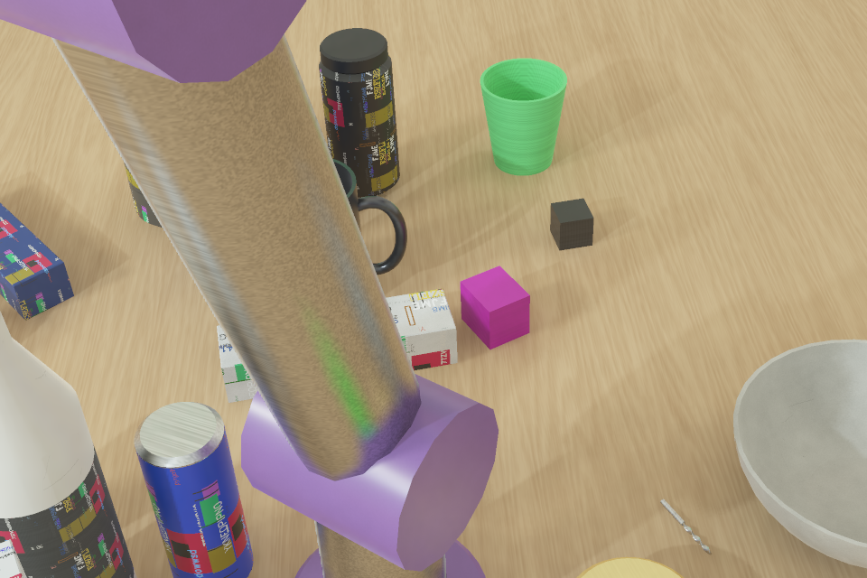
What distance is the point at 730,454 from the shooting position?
2.811 ft

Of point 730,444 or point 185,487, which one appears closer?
point 185,487

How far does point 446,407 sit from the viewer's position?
0.61m

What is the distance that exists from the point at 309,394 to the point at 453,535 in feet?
0.52

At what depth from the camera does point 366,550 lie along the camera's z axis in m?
0.65

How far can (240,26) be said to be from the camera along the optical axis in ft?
1.21

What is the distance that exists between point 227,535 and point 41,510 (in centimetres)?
13.4

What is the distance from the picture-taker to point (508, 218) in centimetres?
108.3

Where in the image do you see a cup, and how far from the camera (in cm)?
[523,121], 108.4 cm

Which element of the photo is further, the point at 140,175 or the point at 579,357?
the point at 579,357

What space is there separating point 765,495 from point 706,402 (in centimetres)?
15.3

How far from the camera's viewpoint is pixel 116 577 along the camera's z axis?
71.9cm

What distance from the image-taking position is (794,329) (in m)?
0.95

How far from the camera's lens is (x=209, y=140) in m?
0.41

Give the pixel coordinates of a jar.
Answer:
(360, 107)

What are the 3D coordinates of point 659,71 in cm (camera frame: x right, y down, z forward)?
(23.7, -22.8, 126.8)

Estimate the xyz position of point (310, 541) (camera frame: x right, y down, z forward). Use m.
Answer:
(-0.083, 0.170, 0.813)

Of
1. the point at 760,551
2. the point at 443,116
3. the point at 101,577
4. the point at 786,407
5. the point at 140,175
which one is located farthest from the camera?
the point at 443,116

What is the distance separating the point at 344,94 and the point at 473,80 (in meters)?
0.26
